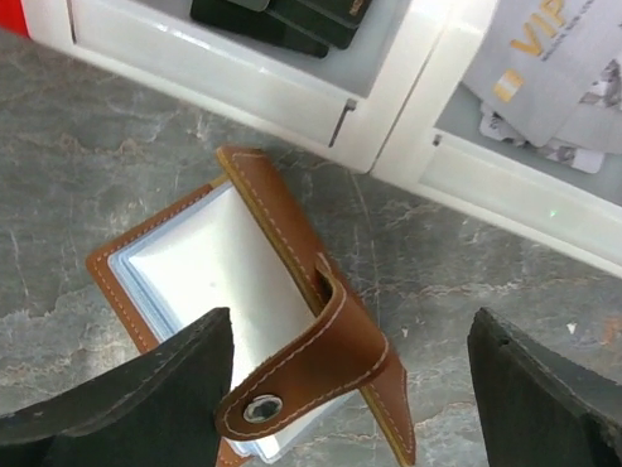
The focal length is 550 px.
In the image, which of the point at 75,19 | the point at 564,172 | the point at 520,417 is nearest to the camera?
the point at 520,417

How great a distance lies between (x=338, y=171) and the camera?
22.0 cm

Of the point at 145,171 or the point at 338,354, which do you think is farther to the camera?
the point at 145,171

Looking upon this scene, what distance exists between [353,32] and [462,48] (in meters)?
0.08

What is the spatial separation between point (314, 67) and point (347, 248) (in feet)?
0.24

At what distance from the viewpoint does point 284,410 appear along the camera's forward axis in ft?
0.44

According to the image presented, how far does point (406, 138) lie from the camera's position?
0.17 meters

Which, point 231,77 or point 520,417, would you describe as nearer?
point 520,417

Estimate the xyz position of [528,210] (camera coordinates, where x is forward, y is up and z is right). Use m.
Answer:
(0.183, 0.008, 0.075)

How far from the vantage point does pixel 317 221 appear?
0.22 meters

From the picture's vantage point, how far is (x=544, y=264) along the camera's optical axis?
0.731ft

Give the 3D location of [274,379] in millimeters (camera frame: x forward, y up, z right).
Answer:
(133, -36, -9)

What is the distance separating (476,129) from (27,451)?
0.20m

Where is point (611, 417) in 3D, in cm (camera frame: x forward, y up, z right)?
(7.2, -2.6, 4.2)

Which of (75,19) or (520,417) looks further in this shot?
(75,19)

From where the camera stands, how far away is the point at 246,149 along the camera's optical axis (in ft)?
0.66

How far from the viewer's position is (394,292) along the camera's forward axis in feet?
0.73

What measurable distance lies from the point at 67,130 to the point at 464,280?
169 mm

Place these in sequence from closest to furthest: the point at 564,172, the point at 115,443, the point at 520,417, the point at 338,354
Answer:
the point at 115,443 < the point at 520,417 < the point at 338,354 < the point at 564,172

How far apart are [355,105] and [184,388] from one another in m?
0.10

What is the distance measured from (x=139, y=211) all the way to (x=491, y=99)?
0.475 feet

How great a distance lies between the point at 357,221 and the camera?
8.72 inches

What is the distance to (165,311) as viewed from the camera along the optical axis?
7.82 inches
